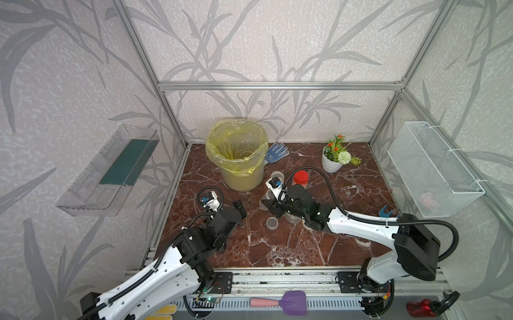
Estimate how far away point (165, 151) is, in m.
1.072
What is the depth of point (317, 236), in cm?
87.2
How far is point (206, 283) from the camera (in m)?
0.648
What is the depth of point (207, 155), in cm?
83.0
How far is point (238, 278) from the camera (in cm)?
77.4
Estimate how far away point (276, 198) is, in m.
0.693
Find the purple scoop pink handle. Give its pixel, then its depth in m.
(292, 301), 0.706 m
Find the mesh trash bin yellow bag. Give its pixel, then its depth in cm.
(239, 147), 101.9 cm
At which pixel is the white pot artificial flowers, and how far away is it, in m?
(334, 155), 0.986 m
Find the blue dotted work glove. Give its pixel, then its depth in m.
(277, 151), 1.185 m
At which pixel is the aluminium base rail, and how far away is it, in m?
(247, 282), 0.767 m
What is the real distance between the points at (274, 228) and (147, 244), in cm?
58.6
